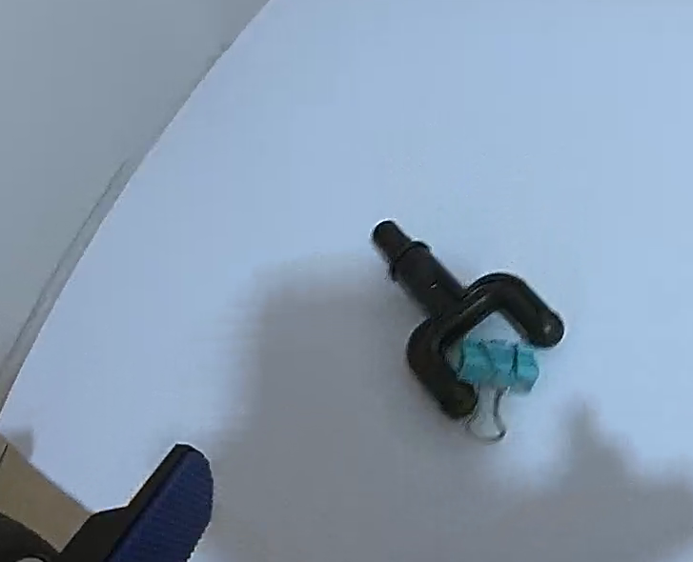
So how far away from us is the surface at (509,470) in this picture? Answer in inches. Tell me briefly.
Along the camera's viewing axis, the surface at (509,470) is 6.9 inches out.

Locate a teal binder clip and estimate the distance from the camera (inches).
(499,365), 7.2 inches

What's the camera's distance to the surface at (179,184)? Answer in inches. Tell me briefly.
The surface at (179,184) is at a depth of 13.3 inches.

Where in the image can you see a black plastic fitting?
(465,325)

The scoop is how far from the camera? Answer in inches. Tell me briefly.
I can't find the scoop in this picture.

